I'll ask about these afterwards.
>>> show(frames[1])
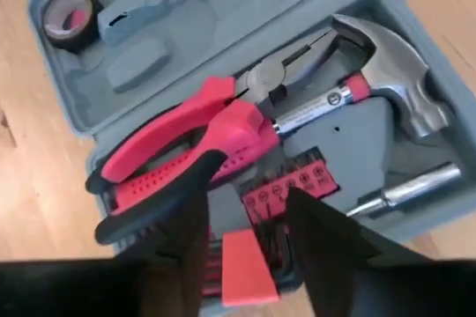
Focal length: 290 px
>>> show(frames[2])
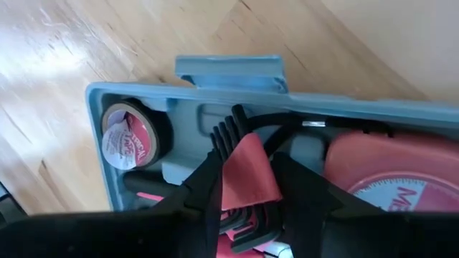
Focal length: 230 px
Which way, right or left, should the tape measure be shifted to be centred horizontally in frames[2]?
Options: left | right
left
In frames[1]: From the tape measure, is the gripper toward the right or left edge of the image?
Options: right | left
right
